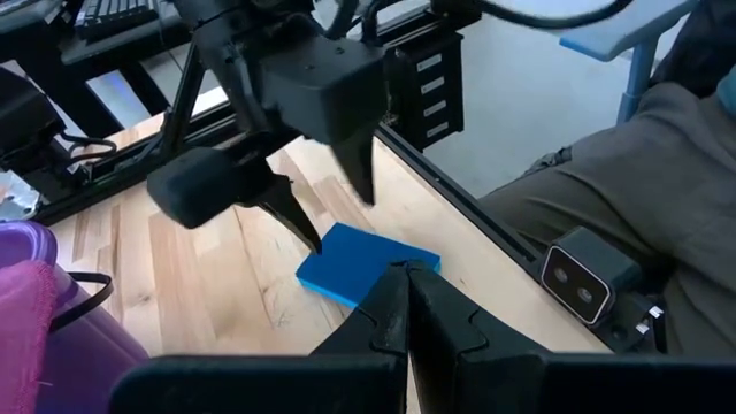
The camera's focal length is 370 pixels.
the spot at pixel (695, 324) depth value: 464 mm
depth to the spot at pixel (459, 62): 614 mm
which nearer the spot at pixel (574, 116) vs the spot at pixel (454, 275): the spot at pixel (454, 275)
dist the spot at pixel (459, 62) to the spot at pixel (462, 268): 439 mm
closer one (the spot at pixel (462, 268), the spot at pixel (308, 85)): the spot at pixel (308, 85)
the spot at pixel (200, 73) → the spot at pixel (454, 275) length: 386 mm
